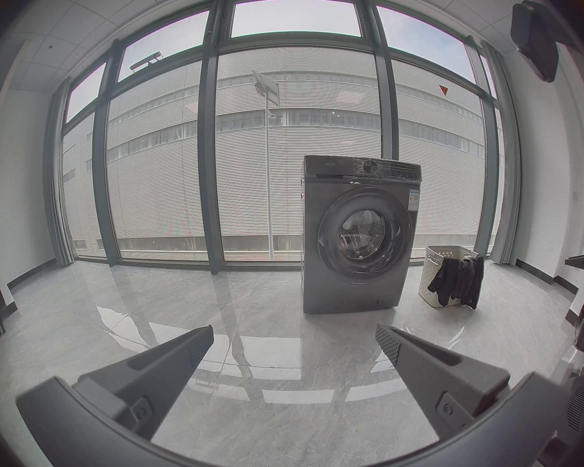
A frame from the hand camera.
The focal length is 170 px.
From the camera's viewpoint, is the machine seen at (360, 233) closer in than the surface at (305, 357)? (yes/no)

No.

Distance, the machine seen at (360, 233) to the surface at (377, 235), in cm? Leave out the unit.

9.5

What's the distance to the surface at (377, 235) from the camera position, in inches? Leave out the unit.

33.2

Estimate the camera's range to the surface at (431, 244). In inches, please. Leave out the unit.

59.1

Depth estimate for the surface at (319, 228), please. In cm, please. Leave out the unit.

76.7

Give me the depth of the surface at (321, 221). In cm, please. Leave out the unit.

76.9

